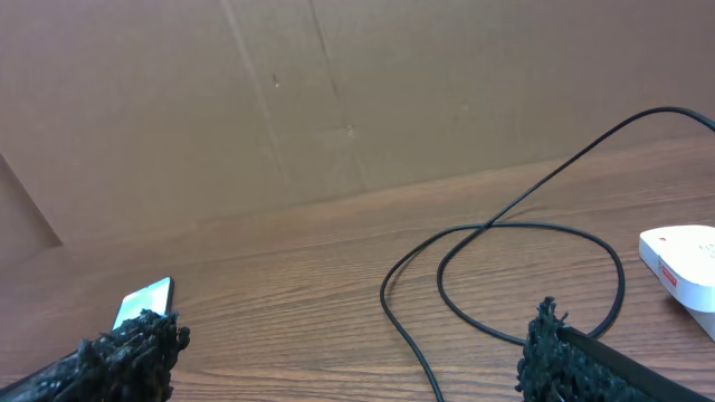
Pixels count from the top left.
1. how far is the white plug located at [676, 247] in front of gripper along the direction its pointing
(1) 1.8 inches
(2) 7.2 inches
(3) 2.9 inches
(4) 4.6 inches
2
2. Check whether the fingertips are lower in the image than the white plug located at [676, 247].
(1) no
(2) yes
2
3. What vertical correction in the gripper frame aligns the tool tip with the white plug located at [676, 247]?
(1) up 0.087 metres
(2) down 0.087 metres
2
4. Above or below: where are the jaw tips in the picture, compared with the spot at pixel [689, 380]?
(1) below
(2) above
2
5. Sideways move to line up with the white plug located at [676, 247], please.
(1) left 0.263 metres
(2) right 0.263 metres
2
